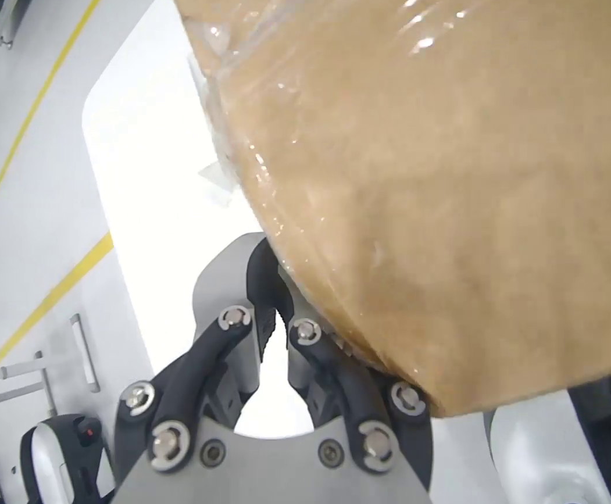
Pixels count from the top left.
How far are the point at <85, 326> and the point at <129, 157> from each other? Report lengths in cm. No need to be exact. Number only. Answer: 159
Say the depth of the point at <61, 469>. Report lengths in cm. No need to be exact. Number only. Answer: 112
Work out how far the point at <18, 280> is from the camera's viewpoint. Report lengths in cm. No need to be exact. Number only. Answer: 186
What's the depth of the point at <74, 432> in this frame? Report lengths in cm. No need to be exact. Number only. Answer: 125
